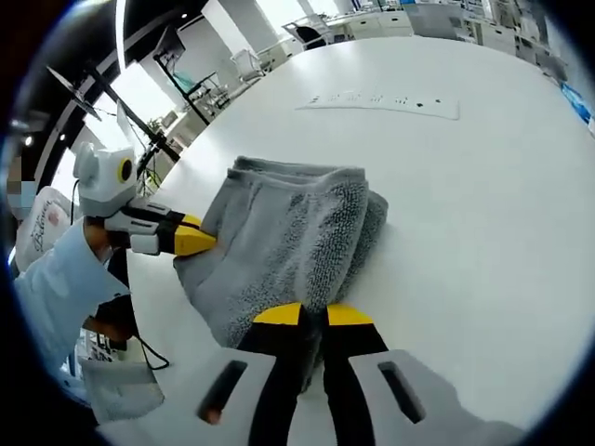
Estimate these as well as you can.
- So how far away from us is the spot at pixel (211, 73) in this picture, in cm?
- 129.1 cm.
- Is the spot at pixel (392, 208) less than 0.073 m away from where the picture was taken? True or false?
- False.
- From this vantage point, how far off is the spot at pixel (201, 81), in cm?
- 126.4 cm.
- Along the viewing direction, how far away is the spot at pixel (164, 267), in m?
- 0.285 m.
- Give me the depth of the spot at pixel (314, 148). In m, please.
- 0.253 m.
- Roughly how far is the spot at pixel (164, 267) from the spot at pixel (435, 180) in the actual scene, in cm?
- 42.3 cm.
